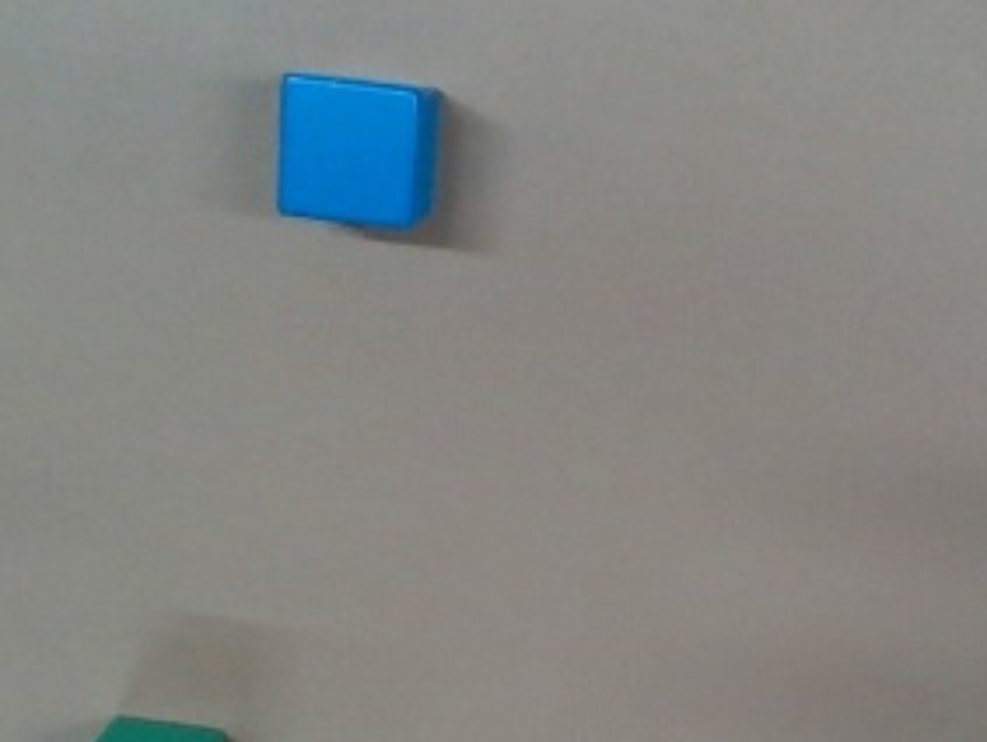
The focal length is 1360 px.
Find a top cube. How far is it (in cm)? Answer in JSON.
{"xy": [358, 162], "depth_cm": 48.0}
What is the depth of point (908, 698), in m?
0.596
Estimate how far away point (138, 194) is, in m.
0.529
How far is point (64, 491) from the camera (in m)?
0.564
